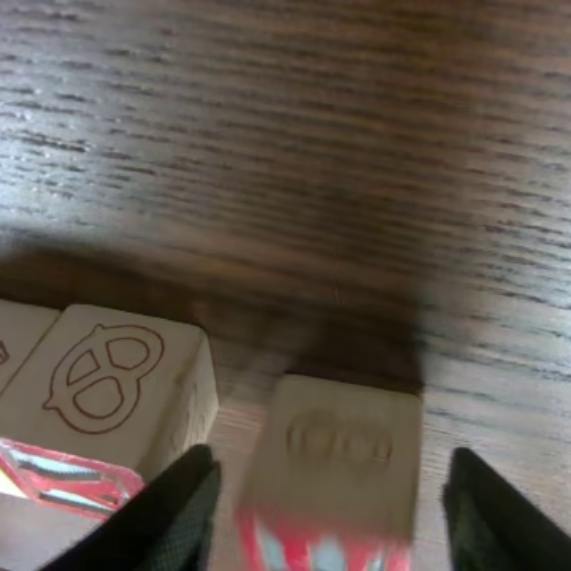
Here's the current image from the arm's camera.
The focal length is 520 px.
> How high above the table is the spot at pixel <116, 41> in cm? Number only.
0.0
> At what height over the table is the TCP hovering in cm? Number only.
1.8
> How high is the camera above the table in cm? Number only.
6.1
